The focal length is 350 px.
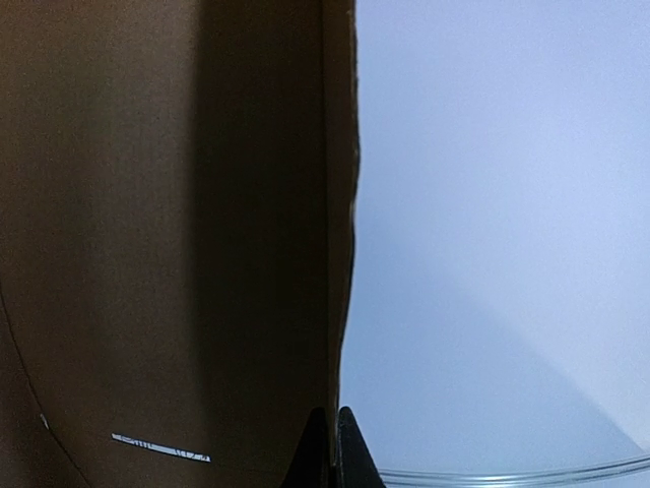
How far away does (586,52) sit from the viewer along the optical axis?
1.570 feet

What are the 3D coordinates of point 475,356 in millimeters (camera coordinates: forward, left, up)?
(611, -292, -222)

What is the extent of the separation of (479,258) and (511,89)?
0.322m

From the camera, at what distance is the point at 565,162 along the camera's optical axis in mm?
527

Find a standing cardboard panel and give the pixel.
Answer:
(153,224)

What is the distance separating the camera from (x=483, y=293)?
0.595 m

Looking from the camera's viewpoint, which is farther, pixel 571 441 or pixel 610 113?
pixel 571 441

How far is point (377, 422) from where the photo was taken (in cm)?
67.9

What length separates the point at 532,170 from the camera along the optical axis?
0.546 meters

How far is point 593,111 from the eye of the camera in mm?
495

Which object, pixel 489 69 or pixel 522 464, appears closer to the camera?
pixel 489 69

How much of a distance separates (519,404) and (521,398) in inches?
0.61

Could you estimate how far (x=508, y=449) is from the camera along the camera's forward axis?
0.611 meters

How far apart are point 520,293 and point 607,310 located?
21.3 cm

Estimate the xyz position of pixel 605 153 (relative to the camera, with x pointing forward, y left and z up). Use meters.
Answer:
(0.500, -0.536, 0.171)

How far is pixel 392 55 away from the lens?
582 mm

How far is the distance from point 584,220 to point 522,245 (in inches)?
5.56
